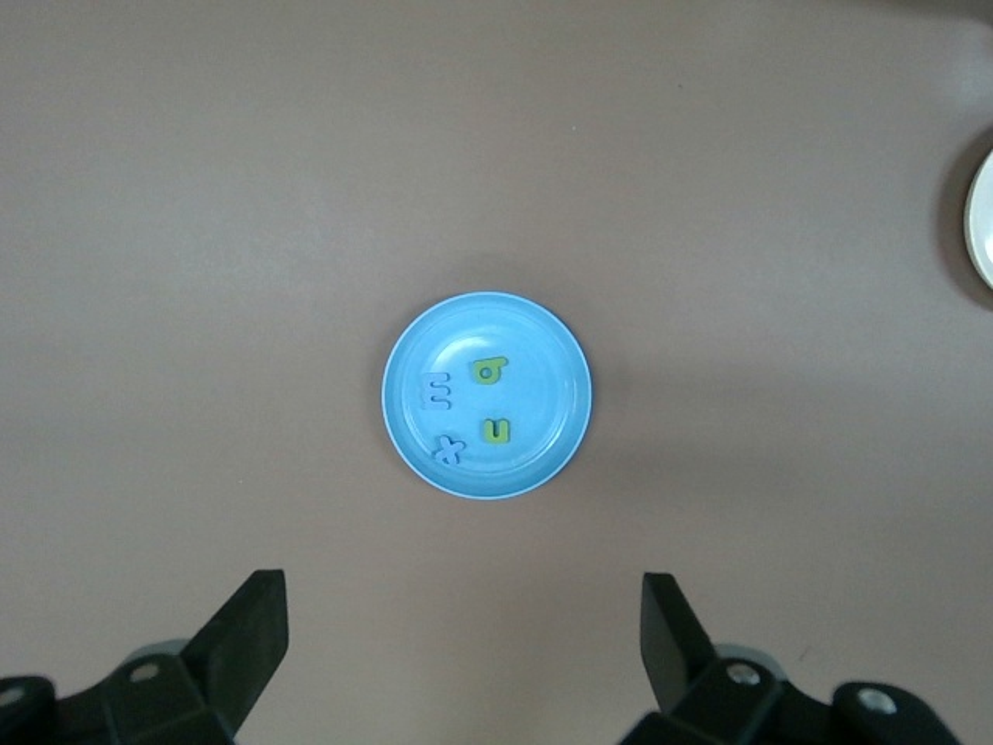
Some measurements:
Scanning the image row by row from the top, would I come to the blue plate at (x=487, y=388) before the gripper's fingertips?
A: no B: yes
B
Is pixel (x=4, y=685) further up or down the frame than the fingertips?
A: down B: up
A
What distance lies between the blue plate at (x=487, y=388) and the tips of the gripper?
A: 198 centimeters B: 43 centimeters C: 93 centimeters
B
